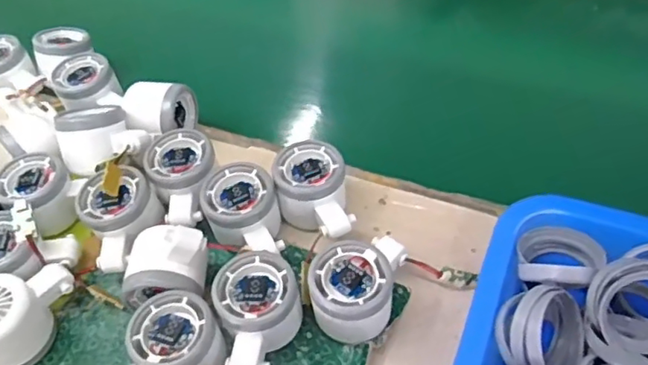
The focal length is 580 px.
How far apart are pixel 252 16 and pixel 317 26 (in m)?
0.137

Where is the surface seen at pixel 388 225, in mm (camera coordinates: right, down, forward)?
(54, 36, 488)

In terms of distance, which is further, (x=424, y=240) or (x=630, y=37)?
(x=630, y=37)

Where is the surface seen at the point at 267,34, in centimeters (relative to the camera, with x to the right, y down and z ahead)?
(-11.2, -29.3, 114.8)

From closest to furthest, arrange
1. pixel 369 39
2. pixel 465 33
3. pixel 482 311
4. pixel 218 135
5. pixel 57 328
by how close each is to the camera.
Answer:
pixel 482 311, pixel 57 328, pixel 218 135, pixel 465 33, pixel 369 39

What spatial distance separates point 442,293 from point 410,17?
0.639 metres

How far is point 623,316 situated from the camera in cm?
39.9

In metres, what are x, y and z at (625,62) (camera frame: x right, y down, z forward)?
(0.477, -0.191, 0.917)

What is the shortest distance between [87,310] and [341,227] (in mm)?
215

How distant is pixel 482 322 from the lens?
39.1 centimetres

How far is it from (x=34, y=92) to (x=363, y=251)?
41.1cm

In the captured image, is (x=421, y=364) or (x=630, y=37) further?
(x=630, y=37)

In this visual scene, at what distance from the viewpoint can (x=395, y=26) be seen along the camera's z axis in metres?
0.999

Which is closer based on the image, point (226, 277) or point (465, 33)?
point (226, 277)

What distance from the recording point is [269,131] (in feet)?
4.354

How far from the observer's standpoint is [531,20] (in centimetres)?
85.6

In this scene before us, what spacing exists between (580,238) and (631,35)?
0.555m

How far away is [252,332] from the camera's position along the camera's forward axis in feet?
1.305

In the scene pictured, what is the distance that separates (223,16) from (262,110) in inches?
8.92

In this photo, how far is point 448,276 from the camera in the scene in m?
0.431

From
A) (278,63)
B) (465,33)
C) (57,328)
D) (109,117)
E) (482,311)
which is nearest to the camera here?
(482,311)

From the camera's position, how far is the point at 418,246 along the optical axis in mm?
476

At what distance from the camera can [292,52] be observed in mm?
1157
